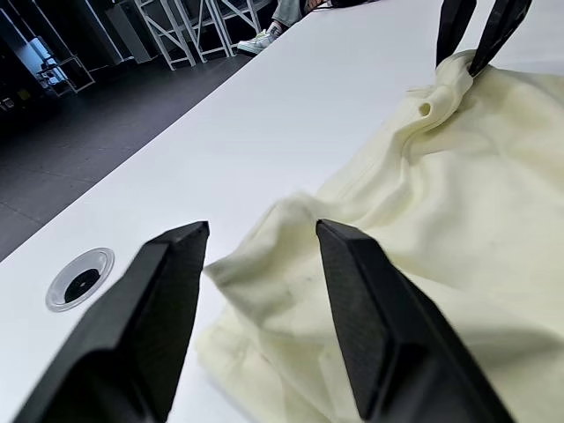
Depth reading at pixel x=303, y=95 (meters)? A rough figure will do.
0.41 m
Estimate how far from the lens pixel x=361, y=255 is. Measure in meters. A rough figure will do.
0.07 m
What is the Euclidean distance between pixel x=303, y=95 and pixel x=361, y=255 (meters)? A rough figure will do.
0.40 m
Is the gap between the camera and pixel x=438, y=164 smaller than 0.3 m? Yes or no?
yes
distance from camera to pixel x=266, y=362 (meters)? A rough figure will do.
0.14 m
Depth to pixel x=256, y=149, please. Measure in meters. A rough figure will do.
0.34 m
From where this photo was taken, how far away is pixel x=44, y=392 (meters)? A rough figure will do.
0.04 m
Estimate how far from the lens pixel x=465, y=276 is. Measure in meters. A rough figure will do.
0.14 m
